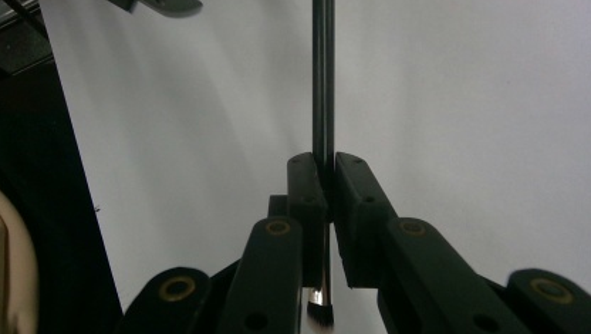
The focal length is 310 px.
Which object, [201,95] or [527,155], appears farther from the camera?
[201,95]

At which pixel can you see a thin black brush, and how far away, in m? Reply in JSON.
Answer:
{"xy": [321, 81], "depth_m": 0.090}

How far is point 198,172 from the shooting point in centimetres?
16.8

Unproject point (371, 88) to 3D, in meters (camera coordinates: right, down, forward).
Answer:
(0.039, -0.041, 0.160)

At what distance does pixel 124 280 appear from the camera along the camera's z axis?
166mm

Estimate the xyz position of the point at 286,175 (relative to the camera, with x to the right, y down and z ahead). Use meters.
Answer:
(-0.005, 0.004, 0.161)

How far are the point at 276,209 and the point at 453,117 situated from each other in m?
0.111

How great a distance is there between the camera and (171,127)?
174 mm

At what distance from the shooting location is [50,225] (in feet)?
0.867

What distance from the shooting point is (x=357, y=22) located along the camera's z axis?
0.166 m

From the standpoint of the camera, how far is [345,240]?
0.083 m

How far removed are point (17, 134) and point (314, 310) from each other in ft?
1.081

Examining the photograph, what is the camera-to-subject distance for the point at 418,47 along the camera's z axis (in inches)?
6.24

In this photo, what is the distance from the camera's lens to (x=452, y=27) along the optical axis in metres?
0.157

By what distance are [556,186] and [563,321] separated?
0.397 feet

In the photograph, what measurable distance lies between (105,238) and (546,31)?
252mm

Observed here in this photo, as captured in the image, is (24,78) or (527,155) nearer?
(527,155)

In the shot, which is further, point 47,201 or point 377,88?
point 47,201
